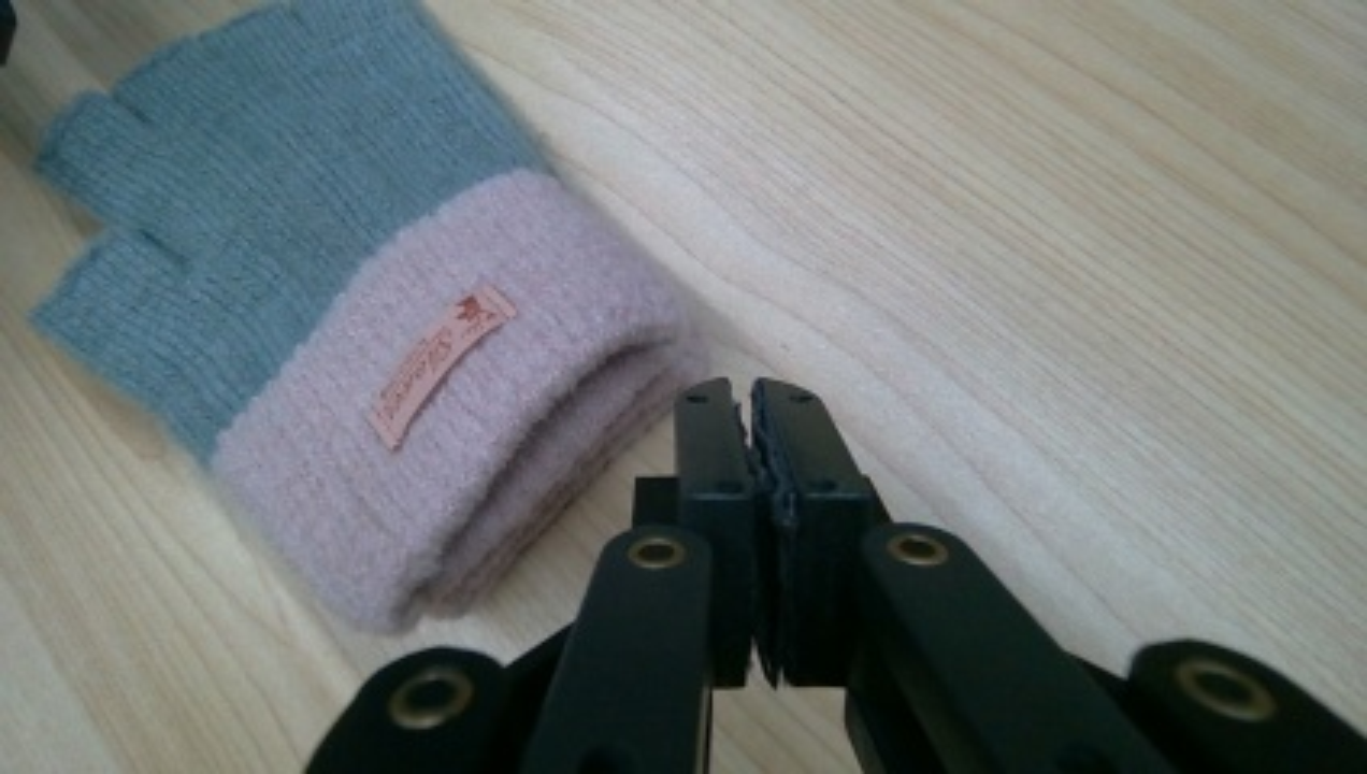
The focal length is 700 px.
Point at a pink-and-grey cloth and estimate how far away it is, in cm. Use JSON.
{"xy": [385, 327], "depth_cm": 12.3}
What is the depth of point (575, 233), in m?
0.13
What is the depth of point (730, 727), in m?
0.14
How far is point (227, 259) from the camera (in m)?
0.16
